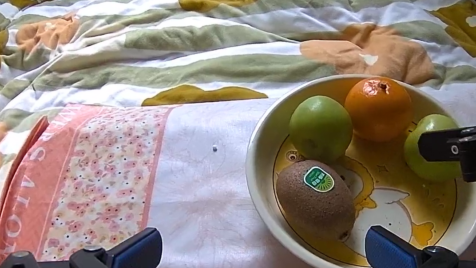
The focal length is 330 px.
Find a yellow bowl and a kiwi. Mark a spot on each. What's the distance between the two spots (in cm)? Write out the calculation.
Yellow bowl: at (444, 215), depth ≈ 23.9 cm
Kiwi: at (313, 197), depth ≈ 22.2 cm
Offset across the image ≈ 11.7 cm
Depth offset = 23.9 - 22.2 = 1.7 cm
Distance = √(offset across the image² + depth offset²) = √(11.7² + 1.7²) = 11.8 cm
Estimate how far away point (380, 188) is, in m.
0.26
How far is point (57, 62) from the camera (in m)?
0.74
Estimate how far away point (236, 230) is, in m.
0.26
